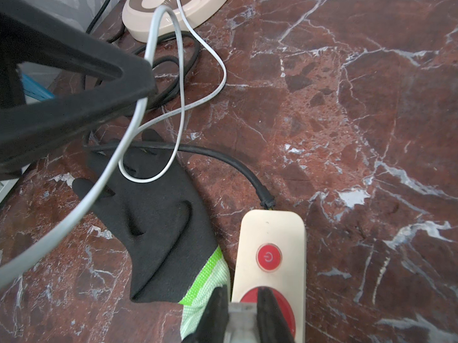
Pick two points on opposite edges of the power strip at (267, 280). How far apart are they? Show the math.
Real span ≈ 4.7 cm
Edge pixels: (234, 280), (306, 282)
Apparent span = sqrt((306 - 234)^2 + (282 - 280)^2) = 72 px
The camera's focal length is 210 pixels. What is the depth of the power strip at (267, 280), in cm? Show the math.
Depth = focal length * real span / apparent span = 210 * 4.7 / 72 = 13.7 cm
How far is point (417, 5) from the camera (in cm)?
22.6
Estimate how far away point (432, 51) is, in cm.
20.1
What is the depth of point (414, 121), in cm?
18.0
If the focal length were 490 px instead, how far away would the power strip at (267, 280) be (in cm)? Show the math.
Depth = focal length * real span / apparent span = 490 * 4.7 / 72 = 32.0 cm
